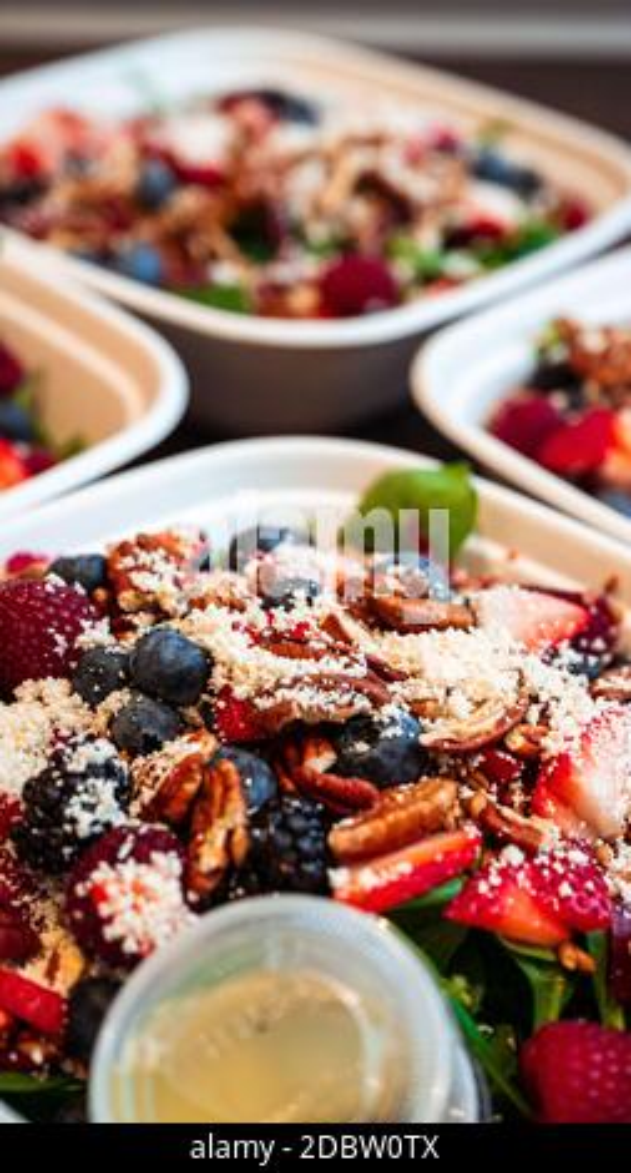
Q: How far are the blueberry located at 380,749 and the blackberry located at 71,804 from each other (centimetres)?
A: 6.0
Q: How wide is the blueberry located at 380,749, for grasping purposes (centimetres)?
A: 1.6
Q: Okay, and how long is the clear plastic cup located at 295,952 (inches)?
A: 2.2
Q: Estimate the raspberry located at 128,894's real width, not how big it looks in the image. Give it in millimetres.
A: 22
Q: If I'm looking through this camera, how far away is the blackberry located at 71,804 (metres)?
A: 0.472
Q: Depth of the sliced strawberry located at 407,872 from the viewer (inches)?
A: 18.4
